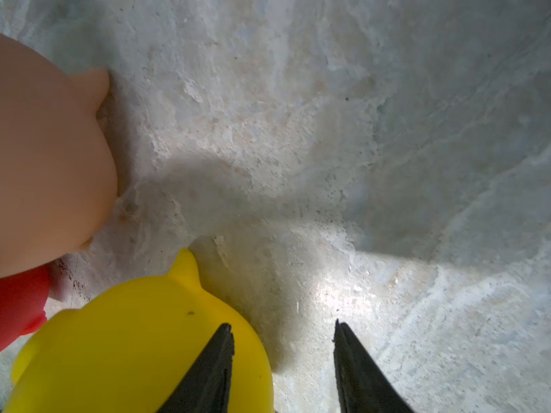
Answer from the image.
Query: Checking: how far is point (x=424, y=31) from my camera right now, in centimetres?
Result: ~9.5 cm.
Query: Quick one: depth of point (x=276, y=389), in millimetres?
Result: ~163 mm.
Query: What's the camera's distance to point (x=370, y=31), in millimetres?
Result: ~101 mm.
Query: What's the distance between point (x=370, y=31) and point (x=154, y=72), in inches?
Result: ~4.8 in.
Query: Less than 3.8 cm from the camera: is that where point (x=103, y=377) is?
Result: Nope.
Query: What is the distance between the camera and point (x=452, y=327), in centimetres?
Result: ~11.6 cm.
